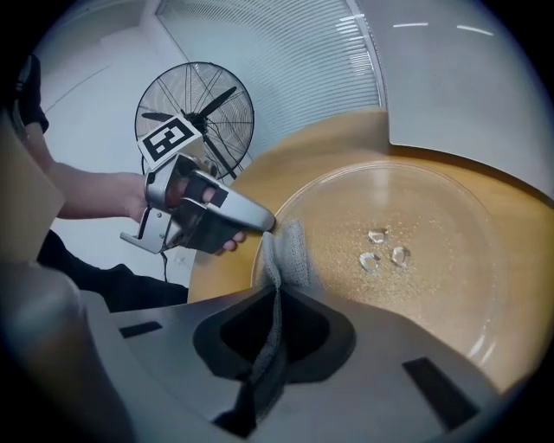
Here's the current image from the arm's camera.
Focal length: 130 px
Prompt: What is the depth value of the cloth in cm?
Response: 12.1

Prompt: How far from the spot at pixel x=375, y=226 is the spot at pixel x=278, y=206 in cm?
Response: 13.7

